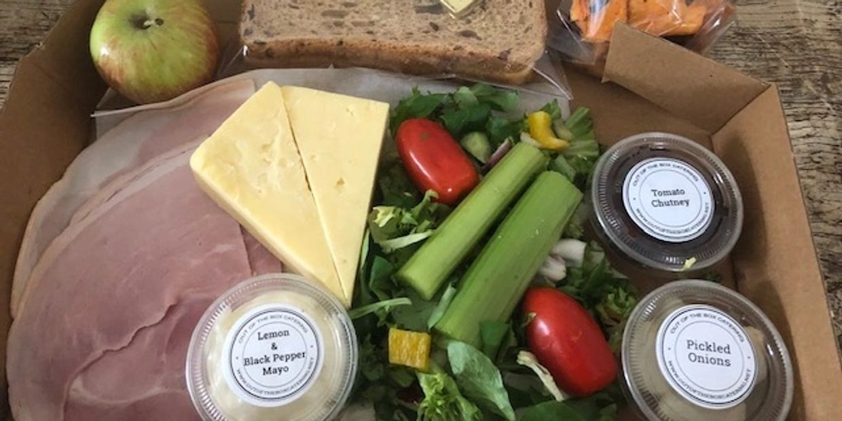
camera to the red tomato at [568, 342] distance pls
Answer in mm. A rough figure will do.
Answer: The red tomato at [568, 342] sits about 503 millimeters away.
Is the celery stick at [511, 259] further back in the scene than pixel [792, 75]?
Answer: no
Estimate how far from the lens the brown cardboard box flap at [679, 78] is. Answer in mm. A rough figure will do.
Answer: Its depth is about 577 millimeters.
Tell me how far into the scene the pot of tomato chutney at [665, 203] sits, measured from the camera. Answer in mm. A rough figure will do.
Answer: It's about 545 millimeters away.
